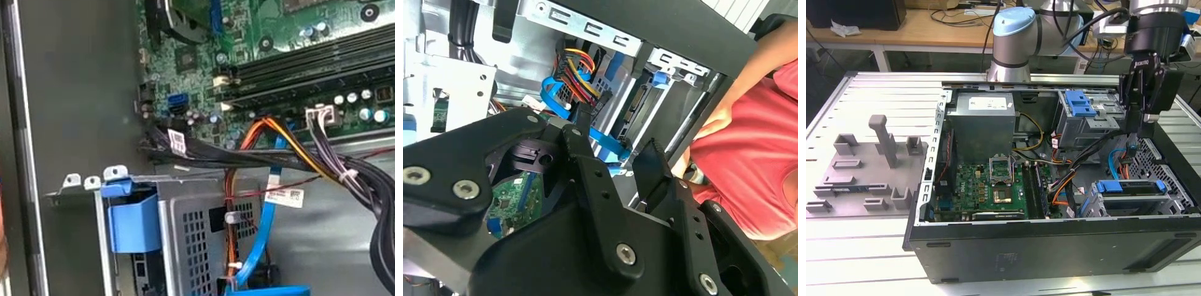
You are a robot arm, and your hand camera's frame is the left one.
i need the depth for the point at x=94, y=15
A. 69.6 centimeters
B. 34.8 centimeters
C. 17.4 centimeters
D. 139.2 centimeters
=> B
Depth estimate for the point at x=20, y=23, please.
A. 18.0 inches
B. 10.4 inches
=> B
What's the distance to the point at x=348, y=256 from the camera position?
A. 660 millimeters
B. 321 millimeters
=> B
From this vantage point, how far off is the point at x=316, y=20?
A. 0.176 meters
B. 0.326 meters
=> B
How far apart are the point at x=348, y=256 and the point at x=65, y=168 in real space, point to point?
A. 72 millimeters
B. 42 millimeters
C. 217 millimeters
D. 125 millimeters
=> C
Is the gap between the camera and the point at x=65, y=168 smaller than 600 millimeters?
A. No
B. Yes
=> B
